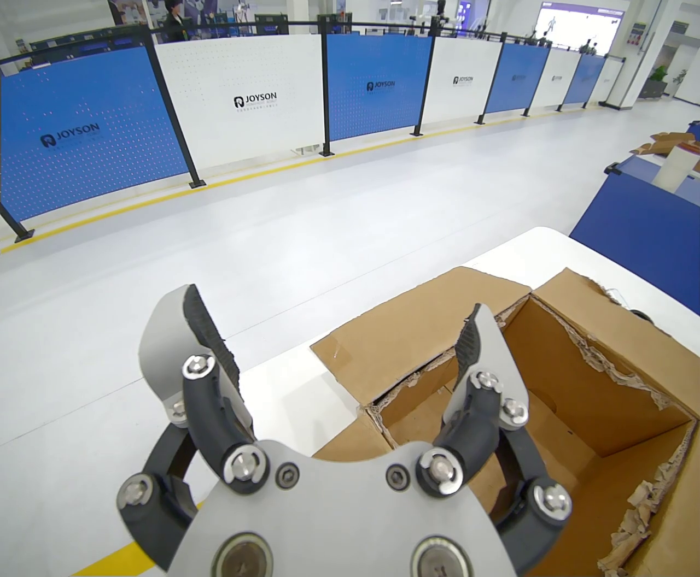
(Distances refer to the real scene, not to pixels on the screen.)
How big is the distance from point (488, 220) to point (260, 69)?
7.446 ft

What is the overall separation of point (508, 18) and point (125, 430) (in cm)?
830.2

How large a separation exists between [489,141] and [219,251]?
365.5 cm

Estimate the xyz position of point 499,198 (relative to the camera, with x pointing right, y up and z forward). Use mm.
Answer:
(1435, 860, 2299)

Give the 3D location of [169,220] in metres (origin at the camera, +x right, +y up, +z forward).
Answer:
(-1.325, 0.571, 1.991)

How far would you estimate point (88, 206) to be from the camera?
81.53 inches

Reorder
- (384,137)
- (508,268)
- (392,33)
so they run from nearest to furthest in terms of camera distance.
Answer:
1. (508,268)
2. (392,33)
3. (384,137)

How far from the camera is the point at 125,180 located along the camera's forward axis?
2050 mm

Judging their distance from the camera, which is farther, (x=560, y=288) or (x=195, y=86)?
(x=195, y=86)

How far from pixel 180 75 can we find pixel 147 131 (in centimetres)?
49.4

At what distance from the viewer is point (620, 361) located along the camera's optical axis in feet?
1.005

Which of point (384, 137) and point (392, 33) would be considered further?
point (384, 137)

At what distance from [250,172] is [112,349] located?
6.686 feet

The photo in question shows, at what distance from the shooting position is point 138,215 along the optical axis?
6.697 feet

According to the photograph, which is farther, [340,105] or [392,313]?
[340,105]

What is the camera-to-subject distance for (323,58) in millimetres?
2322

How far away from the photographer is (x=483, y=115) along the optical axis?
153.77 inches

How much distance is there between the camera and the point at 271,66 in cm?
213.7

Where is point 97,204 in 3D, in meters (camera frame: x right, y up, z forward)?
(-2.063, 0.763, 2.102)

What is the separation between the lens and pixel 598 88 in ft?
16.297

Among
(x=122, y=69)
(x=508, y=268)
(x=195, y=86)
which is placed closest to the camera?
(x=508, y=268)

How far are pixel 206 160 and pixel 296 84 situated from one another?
3.529 feet

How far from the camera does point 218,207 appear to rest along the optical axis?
2119mm
